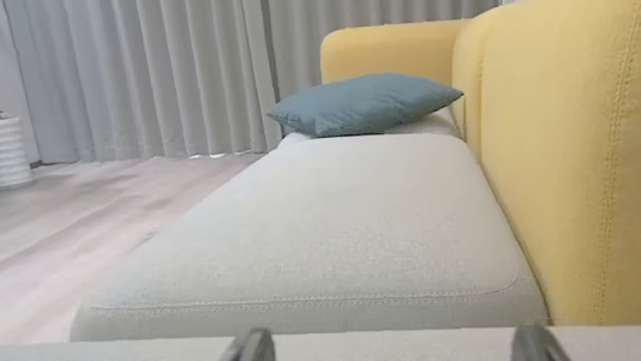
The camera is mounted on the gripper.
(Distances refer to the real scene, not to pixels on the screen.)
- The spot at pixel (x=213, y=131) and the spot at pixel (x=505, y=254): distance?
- 348.4 centimetres
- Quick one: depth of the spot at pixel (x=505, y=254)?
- 70.6 centimetres
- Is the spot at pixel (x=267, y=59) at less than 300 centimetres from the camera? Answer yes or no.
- No
